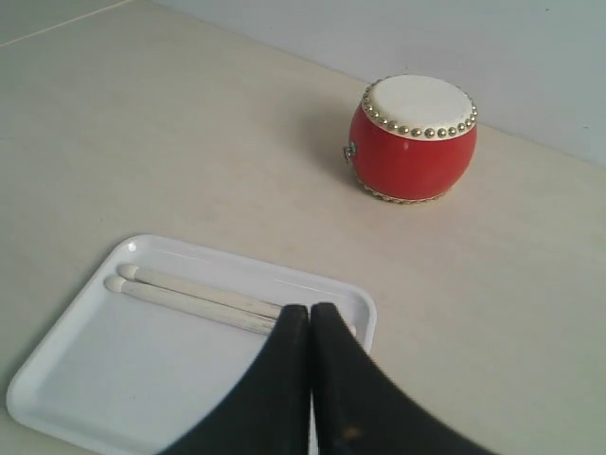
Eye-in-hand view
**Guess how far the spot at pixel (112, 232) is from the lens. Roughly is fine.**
Approximately 49 centimeters

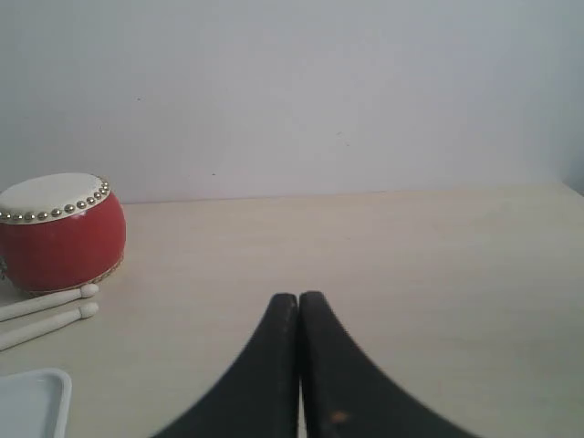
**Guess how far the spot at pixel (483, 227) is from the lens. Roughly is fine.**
Approximately 60 centimeters

